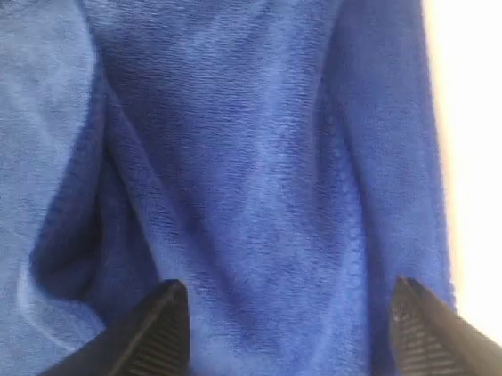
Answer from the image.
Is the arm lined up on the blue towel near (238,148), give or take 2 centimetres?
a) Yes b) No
b)

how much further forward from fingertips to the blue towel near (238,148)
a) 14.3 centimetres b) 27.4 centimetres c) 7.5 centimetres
c)

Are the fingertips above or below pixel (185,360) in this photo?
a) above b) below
a)

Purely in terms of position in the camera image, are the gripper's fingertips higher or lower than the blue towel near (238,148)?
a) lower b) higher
a)

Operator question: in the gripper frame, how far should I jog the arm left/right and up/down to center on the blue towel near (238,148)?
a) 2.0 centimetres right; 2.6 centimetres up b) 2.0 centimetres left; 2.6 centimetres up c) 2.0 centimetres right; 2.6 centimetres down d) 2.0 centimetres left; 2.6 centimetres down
b)

